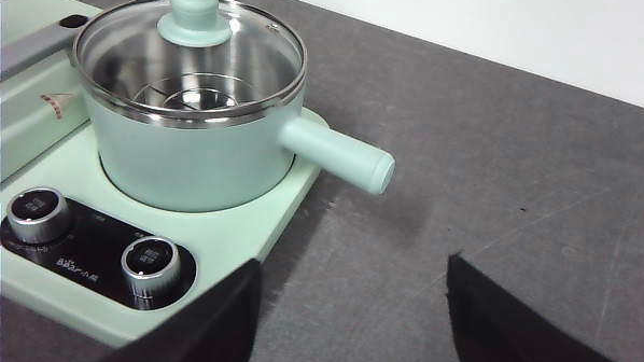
The lateral move that lines the hand up with the silver handle is 9.0 inches to the left.
Aligning the TCP with the steel pot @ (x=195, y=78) requires a shift to the left.
The remaining forward travel before the fingers are even with the silver handle is 10.0 inches.
